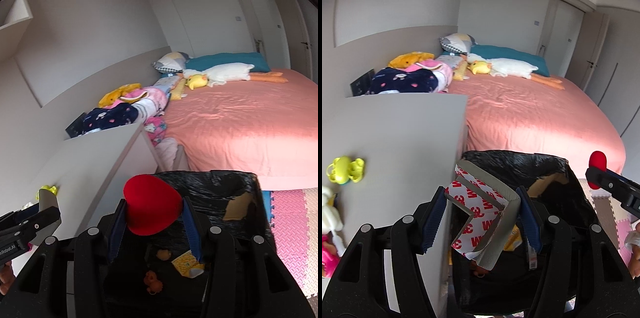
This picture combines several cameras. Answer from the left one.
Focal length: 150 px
i need the depth for the red heart located at (151, 204)
Reply in plain English.
=> 104 mm or so.
Estimate the distance from the camera to the point at (76, 47). Reply in plain English.
=> The camera is 661 mm from the point at (76, 47).
How far is the point at (222, 165) from me, looking through this camera? Reply in plain English.
=> It's about 792 mm away.
Compare the depth of the yellow wrapper located at (186, 265) and the point at (169, 230). Which is farther? Reply in plain English.
=> The point at (169, 230), by depth.
What's the additional depth of the point at (227, 127) compared with the point at (205, 174)? Reply in plain English.
=> Roughly 415 mm farther from the camera.
